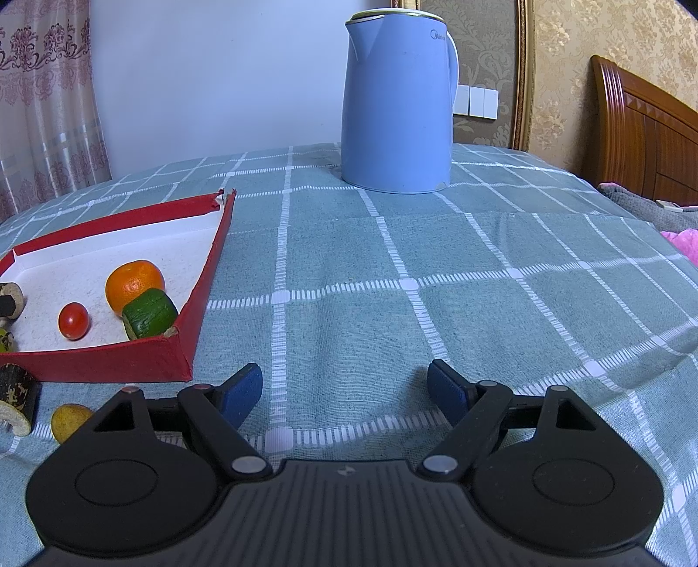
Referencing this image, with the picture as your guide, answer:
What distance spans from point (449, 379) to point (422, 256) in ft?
0.484

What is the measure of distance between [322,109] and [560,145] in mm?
748

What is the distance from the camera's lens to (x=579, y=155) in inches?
29.97

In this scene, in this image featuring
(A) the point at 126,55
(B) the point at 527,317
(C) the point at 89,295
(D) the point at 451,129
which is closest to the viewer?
(B) the point at 527,317

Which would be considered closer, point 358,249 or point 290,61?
point 358,249

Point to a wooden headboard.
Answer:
[646,140]

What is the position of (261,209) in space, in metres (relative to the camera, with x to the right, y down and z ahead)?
(-0.086, -0.084, 0.326)

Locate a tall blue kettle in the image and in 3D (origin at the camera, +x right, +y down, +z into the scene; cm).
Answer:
(399, 100), at (5.9, -20.3, 30.4)

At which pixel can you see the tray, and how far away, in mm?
(210, 279), 189 mm

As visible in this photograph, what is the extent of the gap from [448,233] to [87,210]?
525 millimetres

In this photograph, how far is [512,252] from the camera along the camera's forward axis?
0.812 ft

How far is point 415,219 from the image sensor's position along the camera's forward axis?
29.5cm

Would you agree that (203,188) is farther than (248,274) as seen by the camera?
Yes

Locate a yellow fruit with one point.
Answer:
(70, 421)

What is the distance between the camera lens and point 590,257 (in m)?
0.243

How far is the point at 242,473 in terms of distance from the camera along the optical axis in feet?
0.174

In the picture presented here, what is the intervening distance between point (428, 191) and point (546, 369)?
0.855ft

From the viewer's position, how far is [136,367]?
139 millimetres

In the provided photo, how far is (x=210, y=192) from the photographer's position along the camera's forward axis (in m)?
0.380

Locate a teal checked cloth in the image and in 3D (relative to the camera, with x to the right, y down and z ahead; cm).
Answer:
(436,262), at (6.8, -2.1, 23.6)

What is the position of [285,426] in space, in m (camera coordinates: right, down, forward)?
(-0.026, 0.060, 0.133)

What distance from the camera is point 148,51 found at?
0.765 m
